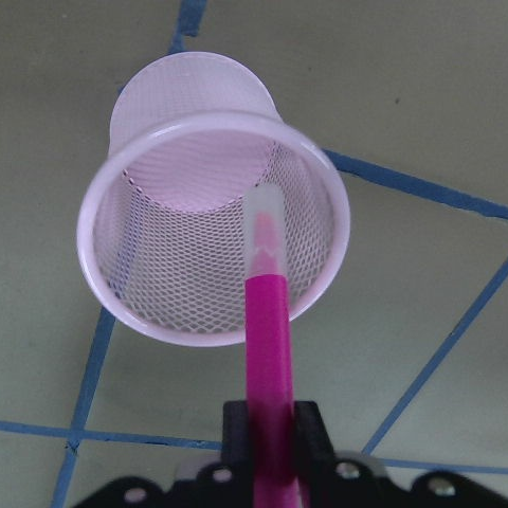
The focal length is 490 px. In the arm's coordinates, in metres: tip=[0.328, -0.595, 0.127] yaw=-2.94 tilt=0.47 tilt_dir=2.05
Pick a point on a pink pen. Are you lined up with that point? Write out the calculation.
Pink pen: pixel (269, 318)
Going straight down, the gripper lands at: (218, 229)
Error right in the picture ≈ 0.003 m
Error up in the picture ≈ 0.034 m, after correcting for the viewing angle (in raw pixels, the point is below the landing spot)
Picture right, in the arm's axes = (cos(yaw), sin(yaw)) = (cos(-2.94), sin(-2.94)) = (-0.980, -0.200)
Picture up, in the arm's axes = (-sin(yaw), cos(yaw)) = (0.200, -0.980)
Move = error right × picture right + error up × picture up = 0.003 × (-0.980, -0.200) + 0.034 × (0.200, -0.980) = (0.004, -0.034) m
New position = tip + move = (0.328, -0.595) + (0.004, -0.034) = (0.332, -0.629) m
Distance to move = √(0.004² + (-0.034)²) = 0.034 m
Lined up (within 0.02 m)? 0.034 ≥ 0.02, so no
